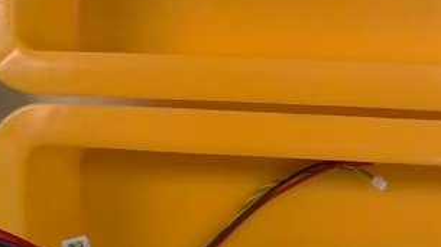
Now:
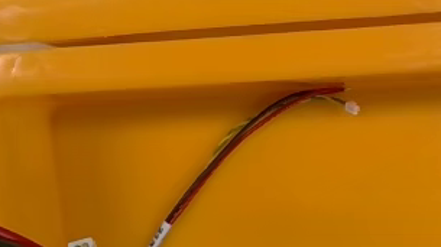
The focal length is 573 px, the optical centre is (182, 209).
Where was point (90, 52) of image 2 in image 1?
[135, 113]
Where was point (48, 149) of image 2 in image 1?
[76, 189]
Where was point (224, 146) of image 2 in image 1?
[250, 205]
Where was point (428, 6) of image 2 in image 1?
out of view
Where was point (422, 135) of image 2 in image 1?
out of view
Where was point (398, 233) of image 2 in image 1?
out of view
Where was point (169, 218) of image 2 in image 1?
out of view
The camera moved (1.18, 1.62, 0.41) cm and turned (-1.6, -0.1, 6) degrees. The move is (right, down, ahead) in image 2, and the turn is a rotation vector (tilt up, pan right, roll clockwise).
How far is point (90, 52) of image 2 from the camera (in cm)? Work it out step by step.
In image 1: (135, 113)
Lens distortion: small
Corrected for the turn = (135, 113) rotated by (1.6, 0.1, -6) degrees = (125, 102)
Parallax in y = 102 - 52 = 50 px
Pixels from centre = 102 - 209 = -107 px
Depth = (focal length * move down - pixels from centre * move ahead) / parallax = (573 * 1.62 - (-107) * 0.41) / 50 = (928.26 - (-43.87)) / 50 = 972.13 / 50 = 19.4 cm
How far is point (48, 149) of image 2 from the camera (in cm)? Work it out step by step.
In image 1: (76, 189)
Lens distortion: small
Corrected for the turn = (76, 189) rotated by (1.6, 0.1, -6) degrees = (75, 184)
Parallax in y = 184 - 149 = 35 px
Pixels from centre = 184 - 209 = -25 px
Depth = (focal length * move down - pixels from centre * move ahead) / parallax = (573 * 1.62 - (-25) * 0.41) / 35 = (928.26 - (-10.25)) / 35 = 938.51 / 35 = 26.8 cm
